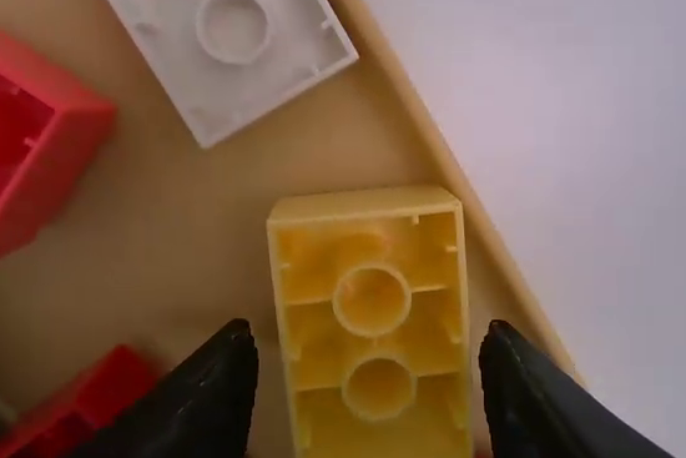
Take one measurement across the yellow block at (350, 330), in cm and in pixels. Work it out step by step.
Actual size ≈ 3.1 cm
Opposite edges: (281, 334), (467, 324)
Size in the image = sqrt((467 - 281)^2 + (334 - 324)^2) = 186 px
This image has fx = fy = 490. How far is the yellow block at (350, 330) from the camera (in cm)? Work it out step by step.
Distance from the camera = focal length * actual size / size in the image = 490 * 3.1 / 186 = 8.2 cm
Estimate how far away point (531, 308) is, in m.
0.098
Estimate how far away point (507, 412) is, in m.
0.080
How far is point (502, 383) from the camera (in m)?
0.082
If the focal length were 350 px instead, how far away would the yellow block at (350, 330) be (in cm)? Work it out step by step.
Distance from the camera = focal length * actual size / size in the image = 350 * 3.1 / 186 = 5.8 cm
